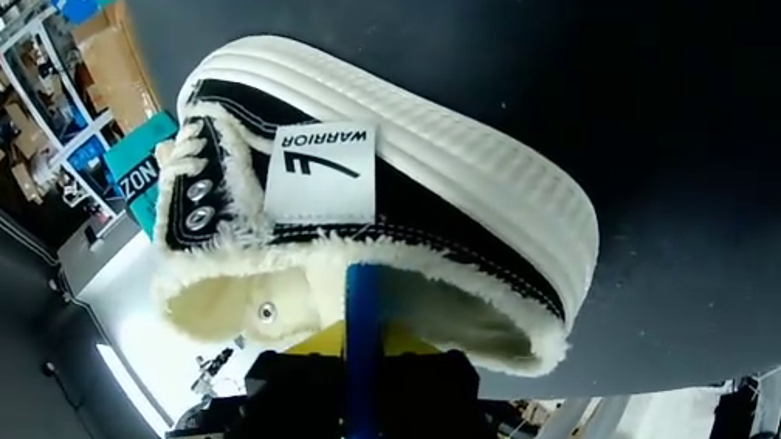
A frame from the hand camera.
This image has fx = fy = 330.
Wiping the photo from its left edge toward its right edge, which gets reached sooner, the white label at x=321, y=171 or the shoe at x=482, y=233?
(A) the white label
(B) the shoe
(A)
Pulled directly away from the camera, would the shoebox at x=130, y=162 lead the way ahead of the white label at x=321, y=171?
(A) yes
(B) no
(A)
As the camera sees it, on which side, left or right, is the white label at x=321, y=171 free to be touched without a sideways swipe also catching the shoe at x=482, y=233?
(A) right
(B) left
(B)
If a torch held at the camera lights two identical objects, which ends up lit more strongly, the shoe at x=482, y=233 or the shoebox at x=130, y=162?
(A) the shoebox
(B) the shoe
(B)
